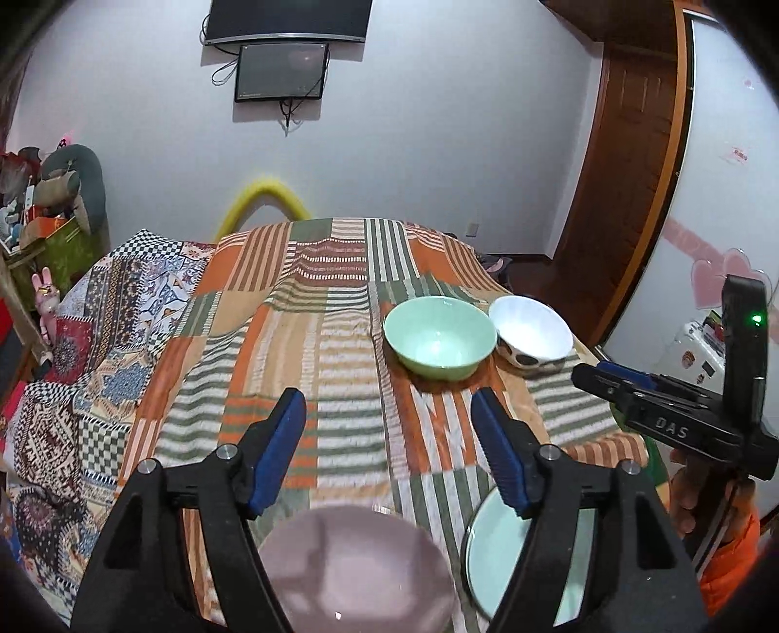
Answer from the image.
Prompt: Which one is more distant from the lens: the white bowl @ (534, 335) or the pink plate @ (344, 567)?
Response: I think the white bowl.

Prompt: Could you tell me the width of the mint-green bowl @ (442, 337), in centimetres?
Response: Somewhere near 13.9 centimetres.

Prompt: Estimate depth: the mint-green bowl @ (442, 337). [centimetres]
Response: About 41.9 centimetres.

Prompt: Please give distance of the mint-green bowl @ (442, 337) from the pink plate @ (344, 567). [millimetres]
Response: Just about 319 millimetres.

